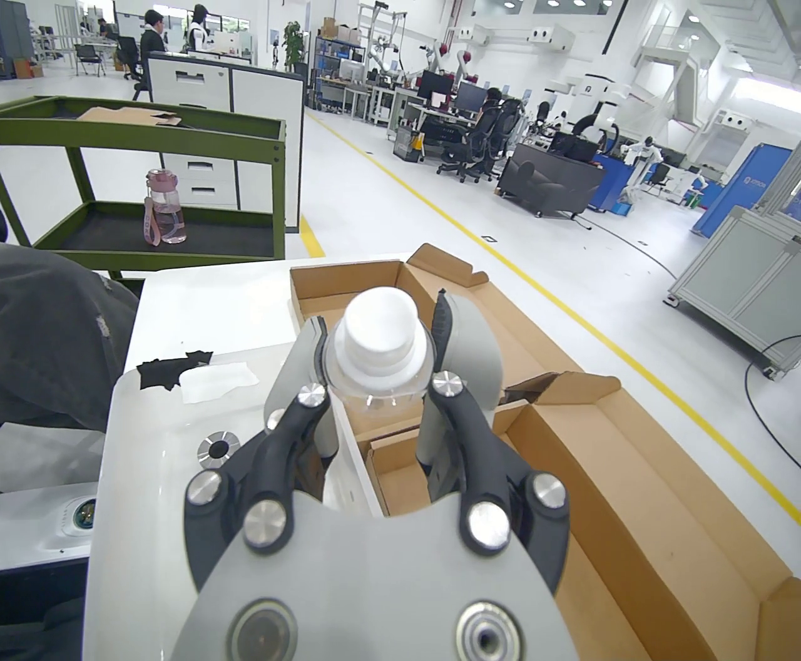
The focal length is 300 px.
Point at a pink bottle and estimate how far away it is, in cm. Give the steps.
Position in the image: (165, 226)
Opposite edges: (159, 169), (166, 242)
Size in pixels = sqrt((166 - 159)**2 + (242 - 169)**2) = 73 px
Real size ~ 21.9 cm
Depth = focal length * real size / size in pixels = 300 * 21.9 / 73 = 90.0 cm
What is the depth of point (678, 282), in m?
2.261
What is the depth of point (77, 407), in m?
0.451
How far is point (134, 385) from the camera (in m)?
0.282
